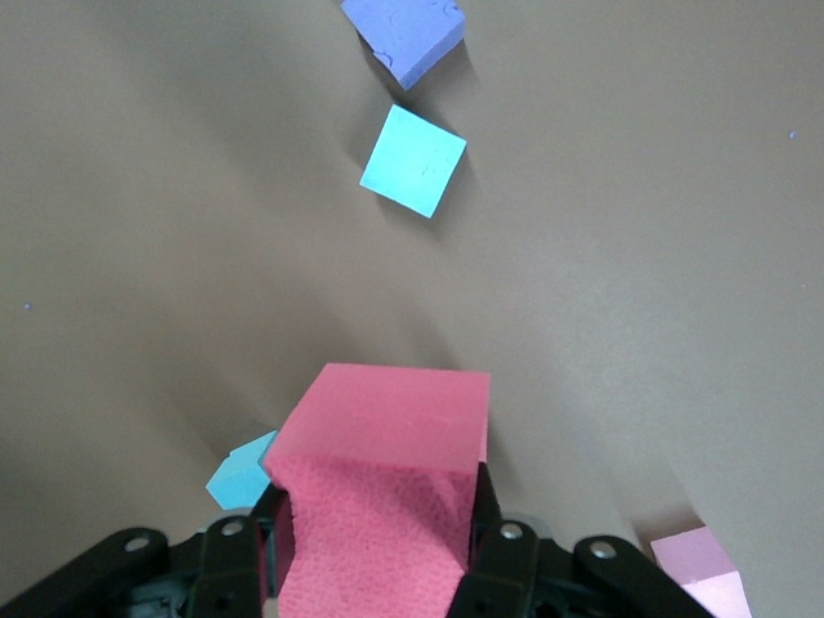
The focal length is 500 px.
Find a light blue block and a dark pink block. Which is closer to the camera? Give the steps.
Light blue block: at (416, 155), depth ≈ 35.9 cm
Dark pink block: at (376, 453), depth ≈ 13.0 cm
Compare the depths: 13.0 < 35.9
Closer to the camera: dark pink block
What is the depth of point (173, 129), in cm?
41.9
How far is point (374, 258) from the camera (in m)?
0.444
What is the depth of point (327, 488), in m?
0.131
